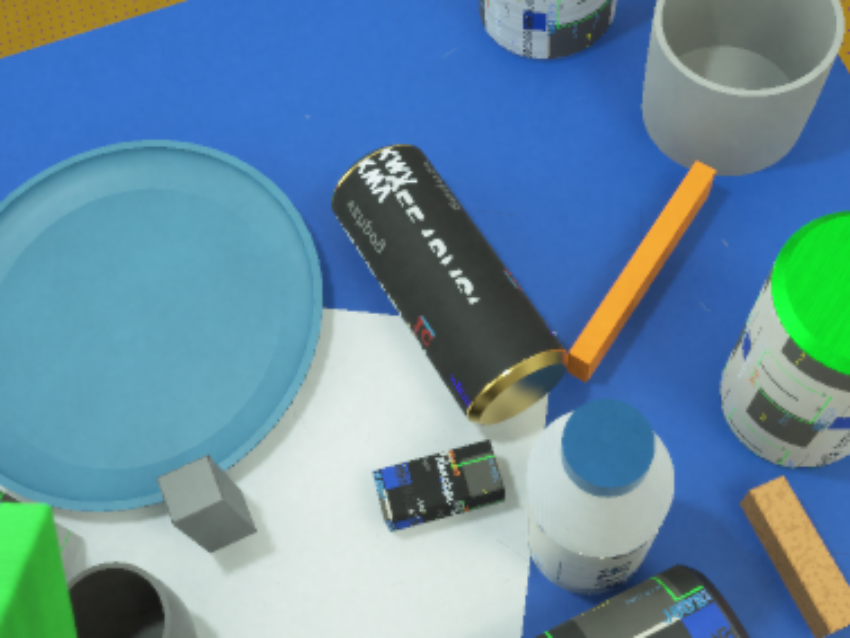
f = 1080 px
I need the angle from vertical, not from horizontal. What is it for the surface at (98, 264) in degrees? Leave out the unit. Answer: 90
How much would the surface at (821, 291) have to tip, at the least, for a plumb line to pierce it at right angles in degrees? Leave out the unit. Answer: 0
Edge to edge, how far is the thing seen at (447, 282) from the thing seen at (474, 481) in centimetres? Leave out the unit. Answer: 0.8
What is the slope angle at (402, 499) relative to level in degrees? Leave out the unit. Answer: 1
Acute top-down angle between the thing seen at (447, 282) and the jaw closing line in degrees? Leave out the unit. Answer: 60
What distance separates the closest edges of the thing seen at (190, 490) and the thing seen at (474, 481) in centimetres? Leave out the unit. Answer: 5.9
